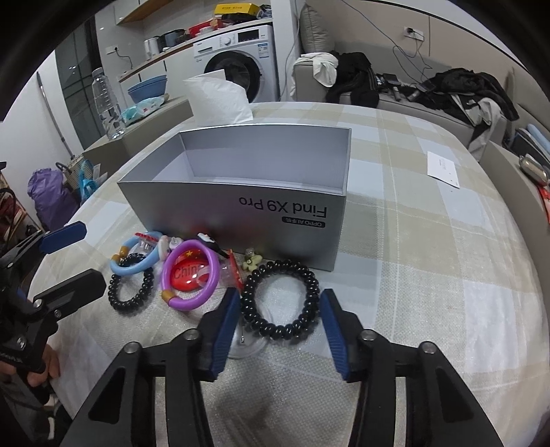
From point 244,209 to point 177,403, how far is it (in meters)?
0.100

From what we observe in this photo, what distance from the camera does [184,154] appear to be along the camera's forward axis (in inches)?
8.41

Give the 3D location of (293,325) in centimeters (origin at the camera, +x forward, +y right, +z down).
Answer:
(11.2, 0.7, 4.8)

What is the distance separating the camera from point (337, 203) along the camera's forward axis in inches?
3.81

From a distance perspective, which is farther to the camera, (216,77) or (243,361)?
(216,77)

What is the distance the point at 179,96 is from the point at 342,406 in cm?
199.6

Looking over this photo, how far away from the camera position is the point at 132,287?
0.472ft

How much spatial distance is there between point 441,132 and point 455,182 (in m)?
0.238

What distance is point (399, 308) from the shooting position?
117 mm

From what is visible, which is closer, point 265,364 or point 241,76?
point 265,364

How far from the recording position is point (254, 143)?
0.187 metres

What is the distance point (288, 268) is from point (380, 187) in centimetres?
13.6

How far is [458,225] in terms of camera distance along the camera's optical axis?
6.11 inches

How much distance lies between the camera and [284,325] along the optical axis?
0.393 ft

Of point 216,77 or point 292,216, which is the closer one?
point 292,216

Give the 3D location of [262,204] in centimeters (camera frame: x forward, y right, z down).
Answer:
(11.1, -1.0, -1.8)

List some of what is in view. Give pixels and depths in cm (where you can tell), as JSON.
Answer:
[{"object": "blue bracelet", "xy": [151, 256]}, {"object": "clear disc", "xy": [246, 344]}, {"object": "white paper", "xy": [443, 169], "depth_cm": 22.1}, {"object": "purple bracelet", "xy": [193, 299]}, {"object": "empty grey box", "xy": [241, 210], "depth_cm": 12.0}]

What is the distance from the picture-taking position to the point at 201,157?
21.5 centimetres
